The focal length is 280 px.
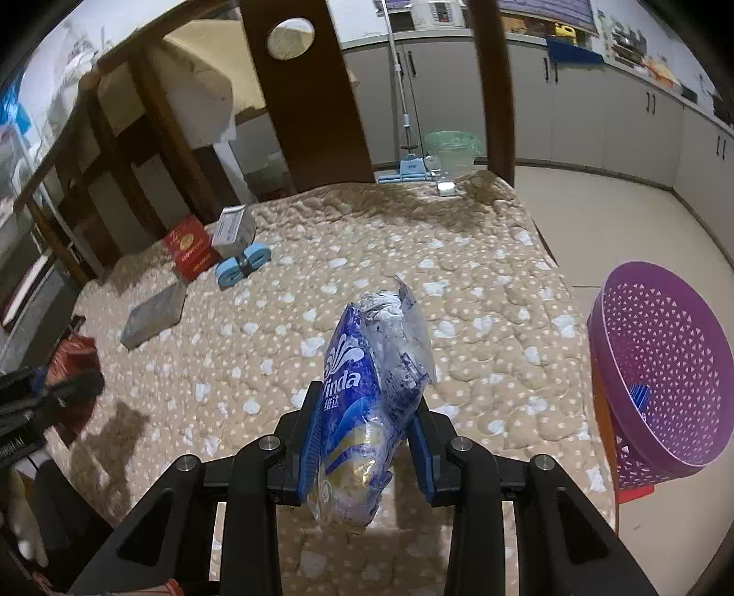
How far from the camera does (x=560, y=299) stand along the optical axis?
156 millimetres

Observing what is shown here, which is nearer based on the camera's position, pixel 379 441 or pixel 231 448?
pixel 379 441

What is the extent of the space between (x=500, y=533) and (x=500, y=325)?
13.9 centimetres

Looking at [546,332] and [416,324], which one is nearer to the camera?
[416,324]

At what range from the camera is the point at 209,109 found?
9.72 inches

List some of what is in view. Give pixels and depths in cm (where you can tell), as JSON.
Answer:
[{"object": "blue tissue wrapper", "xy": [367, 404], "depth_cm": 8.3}, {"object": "purple basket", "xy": [661, 367]}]

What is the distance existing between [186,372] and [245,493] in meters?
0.185

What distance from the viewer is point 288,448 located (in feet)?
0.240

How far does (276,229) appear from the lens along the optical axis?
0.308m

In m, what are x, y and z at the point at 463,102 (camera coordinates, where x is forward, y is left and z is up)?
(1.001, -0.490, 1.027)

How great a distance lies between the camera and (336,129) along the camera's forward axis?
23.6 centimetres

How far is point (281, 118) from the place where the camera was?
231mm

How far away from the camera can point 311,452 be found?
0.078 metres

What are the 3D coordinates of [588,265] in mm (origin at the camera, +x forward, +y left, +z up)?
(695, -748, 166)

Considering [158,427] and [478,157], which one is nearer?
[158,427]

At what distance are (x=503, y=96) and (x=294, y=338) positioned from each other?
0.275 metres

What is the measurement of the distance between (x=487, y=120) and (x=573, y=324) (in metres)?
0.198

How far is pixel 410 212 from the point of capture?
10.86 inches
